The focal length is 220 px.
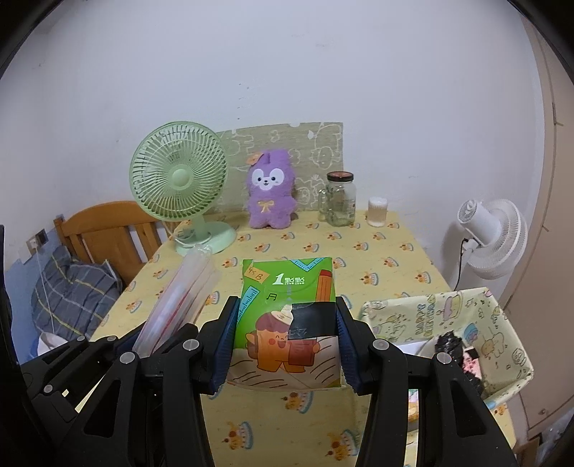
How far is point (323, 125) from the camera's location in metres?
0.561

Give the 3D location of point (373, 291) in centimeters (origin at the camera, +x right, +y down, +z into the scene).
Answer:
(15.8, 8.1, 36.9)

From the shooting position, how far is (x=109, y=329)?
312 mm

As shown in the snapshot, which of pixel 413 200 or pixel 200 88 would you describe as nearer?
pixel 200 88

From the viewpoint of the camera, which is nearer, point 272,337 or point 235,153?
point 272,337

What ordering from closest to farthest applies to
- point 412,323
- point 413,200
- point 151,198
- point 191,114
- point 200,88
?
point 412,323 → point 151,198 → point 200,88 → point 191,114 → point 413,200

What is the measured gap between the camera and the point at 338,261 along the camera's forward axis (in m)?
0.457

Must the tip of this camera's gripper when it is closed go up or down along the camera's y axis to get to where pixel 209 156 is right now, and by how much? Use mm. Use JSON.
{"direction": "up", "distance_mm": 217}

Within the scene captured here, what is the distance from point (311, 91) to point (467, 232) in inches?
25.96

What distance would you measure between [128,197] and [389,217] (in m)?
0.941

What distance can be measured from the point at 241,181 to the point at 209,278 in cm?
56.5

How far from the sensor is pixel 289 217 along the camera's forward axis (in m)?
0.610

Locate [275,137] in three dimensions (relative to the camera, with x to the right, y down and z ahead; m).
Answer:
(-0.029, -0.317, 0.588)

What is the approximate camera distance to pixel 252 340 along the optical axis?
3.66 inches

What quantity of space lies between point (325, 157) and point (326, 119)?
0.114 meters

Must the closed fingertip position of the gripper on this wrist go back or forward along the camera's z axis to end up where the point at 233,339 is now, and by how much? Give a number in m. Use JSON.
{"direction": "back", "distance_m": 0.034}

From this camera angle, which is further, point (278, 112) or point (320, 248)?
point (278, 112)

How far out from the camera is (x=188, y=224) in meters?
0.694

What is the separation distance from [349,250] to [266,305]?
41.6cm

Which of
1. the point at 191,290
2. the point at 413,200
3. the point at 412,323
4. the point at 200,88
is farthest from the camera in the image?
the point at 413,200

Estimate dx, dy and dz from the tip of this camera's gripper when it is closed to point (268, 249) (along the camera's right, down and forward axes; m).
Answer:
(-0.042, -0.030, 0.396)

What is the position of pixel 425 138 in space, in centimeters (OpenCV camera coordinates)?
(44.3, -34.0, 53.7)

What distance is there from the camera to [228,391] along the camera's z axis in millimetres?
234

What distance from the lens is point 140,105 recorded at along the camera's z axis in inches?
20.34

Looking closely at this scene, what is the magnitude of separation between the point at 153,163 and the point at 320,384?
1.455 feet

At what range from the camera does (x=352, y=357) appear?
7.2 centimetres

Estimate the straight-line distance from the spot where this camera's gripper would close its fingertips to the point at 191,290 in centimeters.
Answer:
6.5
